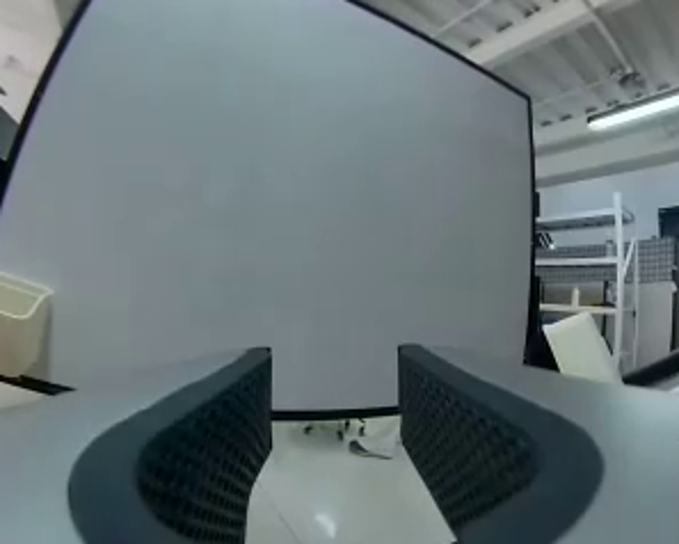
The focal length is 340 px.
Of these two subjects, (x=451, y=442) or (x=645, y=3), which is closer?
(x=451, y=442)

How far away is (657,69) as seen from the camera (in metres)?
1.900

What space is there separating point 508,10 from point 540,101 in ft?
4.638

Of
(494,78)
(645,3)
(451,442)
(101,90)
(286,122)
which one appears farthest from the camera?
(645,3)

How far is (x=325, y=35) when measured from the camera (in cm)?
58.4

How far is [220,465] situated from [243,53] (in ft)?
2.037

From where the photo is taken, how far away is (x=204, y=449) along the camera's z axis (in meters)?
0.086

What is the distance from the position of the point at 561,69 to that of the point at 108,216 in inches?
131.43

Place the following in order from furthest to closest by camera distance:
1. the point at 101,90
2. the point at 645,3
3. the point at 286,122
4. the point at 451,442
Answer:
the point at 645,3 → the point at 286,122 → the point at 101,90 → the point at 451,442

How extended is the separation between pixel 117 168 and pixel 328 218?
35.4 centimetres

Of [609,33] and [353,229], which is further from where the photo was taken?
[609,33]

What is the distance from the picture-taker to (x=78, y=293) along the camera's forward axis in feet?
1.451

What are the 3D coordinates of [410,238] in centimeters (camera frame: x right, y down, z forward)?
(14.3, -6.4, 69.0)

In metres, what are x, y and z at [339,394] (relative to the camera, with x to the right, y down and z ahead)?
(-0.001, 0.222, 0.636)

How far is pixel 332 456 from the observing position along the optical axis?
2.210 meters

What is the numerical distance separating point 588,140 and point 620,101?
20.81 inches

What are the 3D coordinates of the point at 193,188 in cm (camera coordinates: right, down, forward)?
(-22.8, -12.1, 50.2)

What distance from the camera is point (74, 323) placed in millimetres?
443

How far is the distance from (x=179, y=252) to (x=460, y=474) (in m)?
0.499

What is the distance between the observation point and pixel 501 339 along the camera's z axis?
0.829 metres

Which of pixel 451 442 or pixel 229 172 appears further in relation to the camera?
pixel 229 172

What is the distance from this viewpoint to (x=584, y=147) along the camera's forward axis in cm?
304.5

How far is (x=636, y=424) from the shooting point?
60 millimetres
